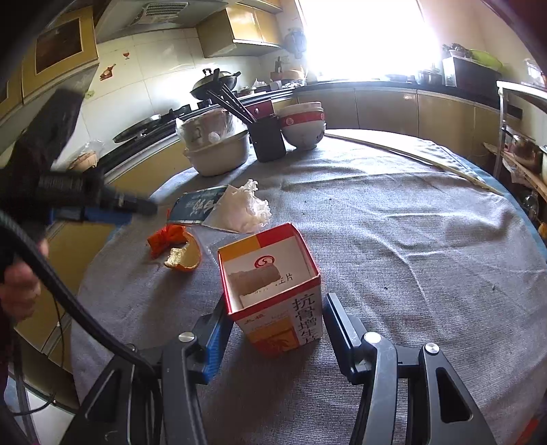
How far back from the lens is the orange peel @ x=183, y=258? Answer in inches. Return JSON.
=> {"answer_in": 9.6}
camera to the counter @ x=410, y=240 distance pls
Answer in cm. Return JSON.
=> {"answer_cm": 19.3}
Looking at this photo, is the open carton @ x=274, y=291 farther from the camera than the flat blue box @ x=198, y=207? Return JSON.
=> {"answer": false}
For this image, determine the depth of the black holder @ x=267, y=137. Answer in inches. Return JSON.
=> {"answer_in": 17.2}
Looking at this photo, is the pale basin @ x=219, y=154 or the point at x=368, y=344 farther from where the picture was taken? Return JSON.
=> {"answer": "pale basin @ x=219, y=154"}
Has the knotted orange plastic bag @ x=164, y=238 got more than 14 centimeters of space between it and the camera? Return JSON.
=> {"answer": true}
